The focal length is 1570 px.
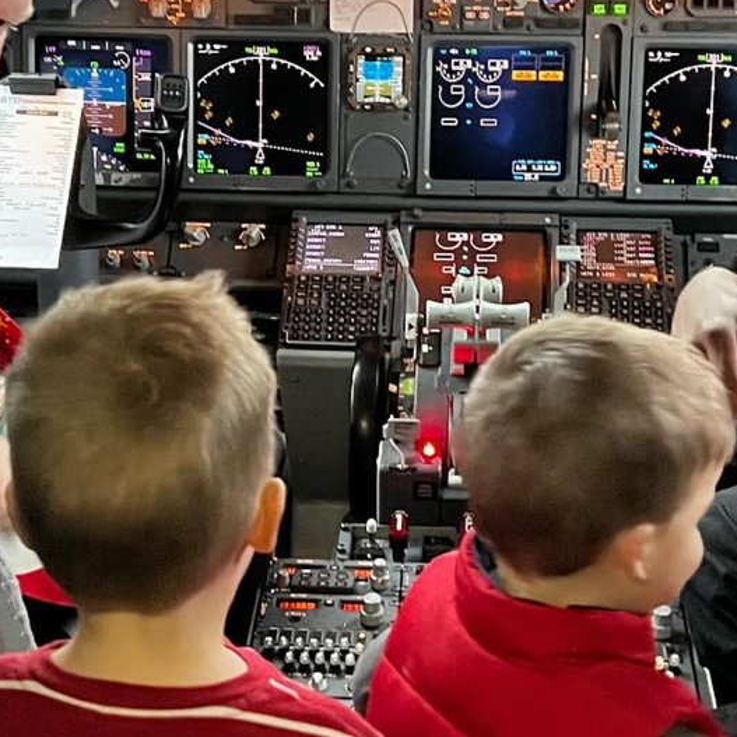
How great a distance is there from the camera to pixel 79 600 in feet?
3.39

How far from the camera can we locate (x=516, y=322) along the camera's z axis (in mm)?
2934

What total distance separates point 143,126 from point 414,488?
51.0 inches

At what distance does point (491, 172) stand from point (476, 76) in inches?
8.9

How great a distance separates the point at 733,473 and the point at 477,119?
3.62 ft

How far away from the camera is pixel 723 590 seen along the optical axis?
2.26 metres

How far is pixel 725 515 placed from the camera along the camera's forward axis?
228cm

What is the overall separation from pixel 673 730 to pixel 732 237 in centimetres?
262

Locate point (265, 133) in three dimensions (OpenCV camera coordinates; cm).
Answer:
(-24, -55, 371)

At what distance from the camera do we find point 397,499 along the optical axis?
112 inches

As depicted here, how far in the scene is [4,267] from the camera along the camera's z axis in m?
3.10

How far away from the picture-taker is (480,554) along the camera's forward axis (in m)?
1.37

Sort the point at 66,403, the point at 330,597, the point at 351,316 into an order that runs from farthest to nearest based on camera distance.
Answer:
the point at 351,316, the point at 330,597, the point at 66,403

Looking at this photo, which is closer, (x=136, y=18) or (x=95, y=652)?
(x=95, y=652)

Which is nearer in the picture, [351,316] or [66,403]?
[66,403]

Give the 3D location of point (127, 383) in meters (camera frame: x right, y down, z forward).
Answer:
(-0.15, 0.01, 1.01)

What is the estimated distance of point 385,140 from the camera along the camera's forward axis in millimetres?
3684

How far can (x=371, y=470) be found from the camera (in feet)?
10.6

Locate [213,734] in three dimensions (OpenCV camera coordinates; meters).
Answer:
(-0.10, 0.23, 0.99)

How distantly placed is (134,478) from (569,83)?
2799 millimetres

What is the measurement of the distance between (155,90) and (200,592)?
2797 mm

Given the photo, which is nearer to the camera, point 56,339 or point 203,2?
point 56,339

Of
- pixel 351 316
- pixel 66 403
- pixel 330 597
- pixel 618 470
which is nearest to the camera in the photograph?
pixel 66 403
